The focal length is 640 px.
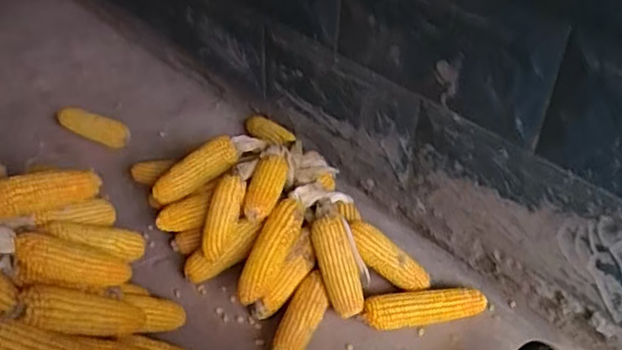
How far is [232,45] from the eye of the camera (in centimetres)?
146.0

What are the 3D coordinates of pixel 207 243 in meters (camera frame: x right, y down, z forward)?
(-0.176, 0.116, 1.078)

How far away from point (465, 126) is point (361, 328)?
36.9cm

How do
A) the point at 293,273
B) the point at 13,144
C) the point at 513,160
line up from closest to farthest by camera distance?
the point at 513,160 → the point at 293,273 → the point at 13,144

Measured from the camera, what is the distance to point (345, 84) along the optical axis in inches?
46.22

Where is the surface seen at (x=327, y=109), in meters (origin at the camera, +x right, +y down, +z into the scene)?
(0.032, -0.127, 1.246)

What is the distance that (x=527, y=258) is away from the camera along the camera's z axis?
101.4 cm

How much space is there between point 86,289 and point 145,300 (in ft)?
0.54

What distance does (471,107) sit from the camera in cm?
98.0

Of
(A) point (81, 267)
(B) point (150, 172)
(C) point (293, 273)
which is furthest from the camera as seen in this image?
(B) point (150, 172)

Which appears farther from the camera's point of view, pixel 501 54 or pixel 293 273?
pixel 293 273

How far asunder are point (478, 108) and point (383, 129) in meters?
0.21

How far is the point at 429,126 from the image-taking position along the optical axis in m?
1.05

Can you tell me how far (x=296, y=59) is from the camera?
4.142ft

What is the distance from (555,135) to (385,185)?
1.367ft

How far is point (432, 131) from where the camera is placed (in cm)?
105.2

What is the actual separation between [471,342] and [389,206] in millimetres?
333

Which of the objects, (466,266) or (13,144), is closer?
(466,266)

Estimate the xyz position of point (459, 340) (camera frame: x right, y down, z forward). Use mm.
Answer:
(242, 269, 1038)

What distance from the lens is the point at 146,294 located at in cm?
101.4

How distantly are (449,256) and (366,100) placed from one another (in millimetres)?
328

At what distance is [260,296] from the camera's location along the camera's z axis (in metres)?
1.05
